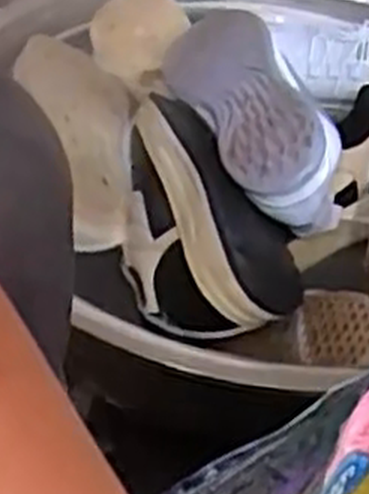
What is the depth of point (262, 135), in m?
0.79
